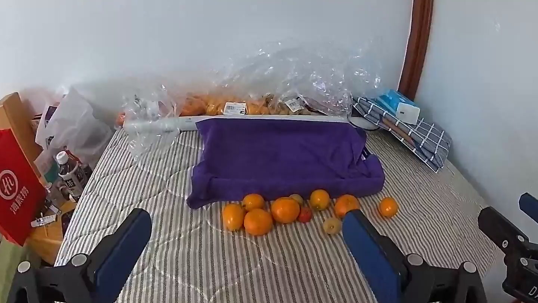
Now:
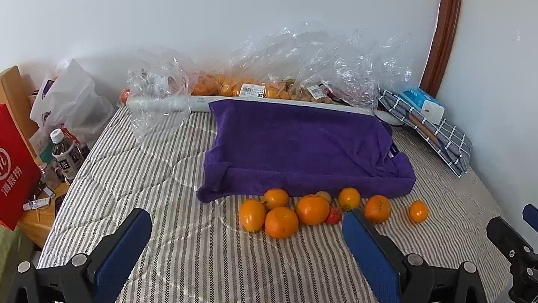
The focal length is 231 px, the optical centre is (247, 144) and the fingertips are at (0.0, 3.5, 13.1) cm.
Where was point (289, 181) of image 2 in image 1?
[266, 187]
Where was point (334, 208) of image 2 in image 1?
[306, 208]
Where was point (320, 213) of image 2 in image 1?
[290, 212]
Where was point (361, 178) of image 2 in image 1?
[332, 181]
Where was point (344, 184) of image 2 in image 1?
[315, 187]
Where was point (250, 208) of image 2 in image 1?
[230, 211]
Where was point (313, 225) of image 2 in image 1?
[287, 223]
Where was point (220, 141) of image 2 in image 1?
[205, 156]
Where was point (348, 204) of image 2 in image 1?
[318, 204]
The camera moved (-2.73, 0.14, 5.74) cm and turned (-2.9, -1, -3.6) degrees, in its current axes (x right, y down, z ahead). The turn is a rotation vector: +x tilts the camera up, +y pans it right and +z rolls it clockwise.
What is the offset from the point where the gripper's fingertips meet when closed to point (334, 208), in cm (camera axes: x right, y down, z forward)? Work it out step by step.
In image 1: (306, 208)
Lens distortion: too large to triangulate
Depth ≈ 28.1 cm
Right of the camera ≈ 11.6 cm
Down from the camera ≈ 8.6 cm
From the fingertips = (right, down, depth) - fingertips = (11.6, 8.6, 28.1) - (0.0, 3.5, 13.1) = (11.6, 5.1, 15.0) cm
Is that point where the fingertips would close? no
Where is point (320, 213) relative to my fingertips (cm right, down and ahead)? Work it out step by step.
In image 1: (290, 212)
Lens distortion: too large to triangulate
Depth ≈ 26.4 cm
Right of the camera ≈ 9.0 cm
Down from the camera ≈ 8.5 cm
From the fingertips = (right, down, depth) - fingertips = (9.0, 8.5, 26.4) - (0.0, 3.5, 13.1) = (9.0, 5.0, 13.3) cm
Is that point where the fingertips would close? no
